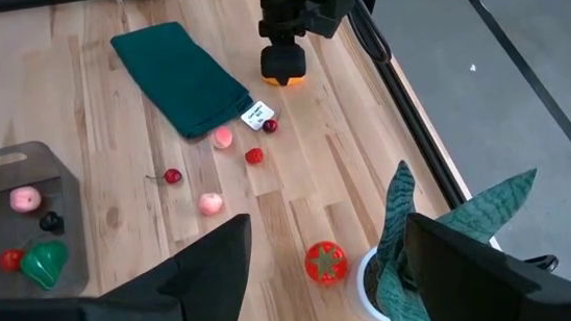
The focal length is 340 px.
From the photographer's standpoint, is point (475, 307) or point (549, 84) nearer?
point (475, 307)

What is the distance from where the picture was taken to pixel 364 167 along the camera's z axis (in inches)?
20.80

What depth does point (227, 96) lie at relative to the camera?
1.844 feet

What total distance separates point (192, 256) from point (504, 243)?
67.24 inches

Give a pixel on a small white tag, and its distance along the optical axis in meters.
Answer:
(256, 114), 0.555 meters

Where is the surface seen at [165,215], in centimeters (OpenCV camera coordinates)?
(-16.9, 7.7, 48.2)

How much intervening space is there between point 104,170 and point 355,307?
40.6 cm

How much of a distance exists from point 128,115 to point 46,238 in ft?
0.693

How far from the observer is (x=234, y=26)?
0.650m

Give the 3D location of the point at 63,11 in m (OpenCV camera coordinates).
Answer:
(-0.412, -0.275, 0.645)

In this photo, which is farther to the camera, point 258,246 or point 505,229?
point 505,229

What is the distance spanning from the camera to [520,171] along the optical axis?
1.588 meters

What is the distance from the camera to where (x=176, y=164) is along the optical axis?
51.8 centimetres

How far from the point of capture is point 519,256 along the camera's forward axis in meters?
1.403

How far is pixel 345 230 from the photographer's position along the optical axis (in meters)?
0.482

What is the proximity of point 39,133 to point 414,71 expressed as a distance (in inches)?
68.78

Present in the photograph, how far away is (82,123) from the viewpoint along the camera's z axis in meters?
0.542

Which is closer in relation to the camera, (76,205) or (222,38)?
(76,205)
